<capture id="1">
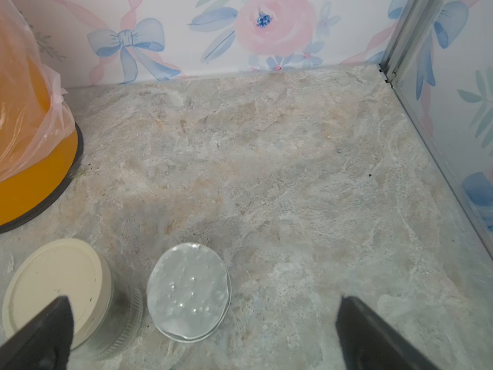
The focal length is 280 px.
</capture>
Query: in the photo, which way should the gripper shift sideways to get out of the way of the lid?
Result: Right.
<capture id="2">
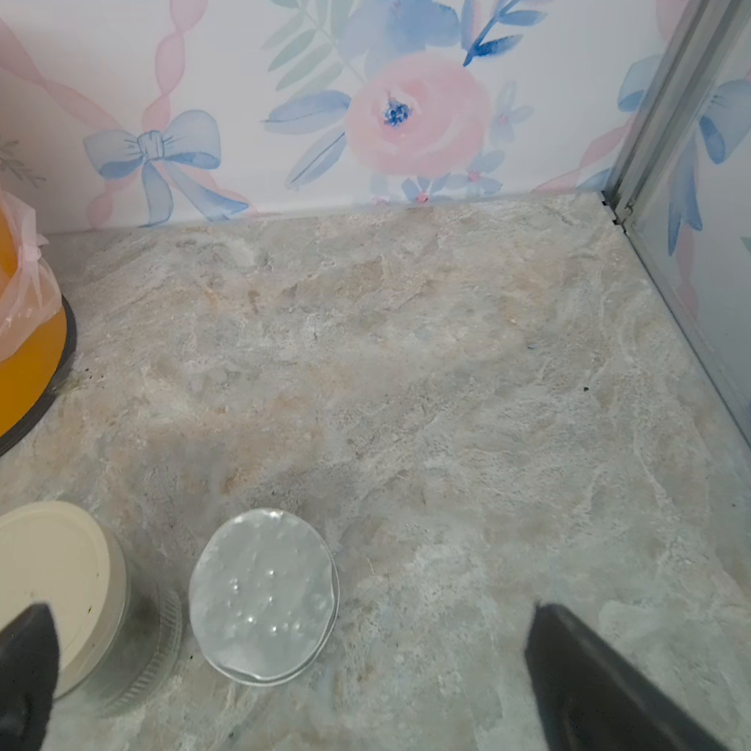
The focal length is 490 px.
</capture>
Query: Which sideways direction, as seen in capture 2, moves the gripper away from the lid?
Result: Right.
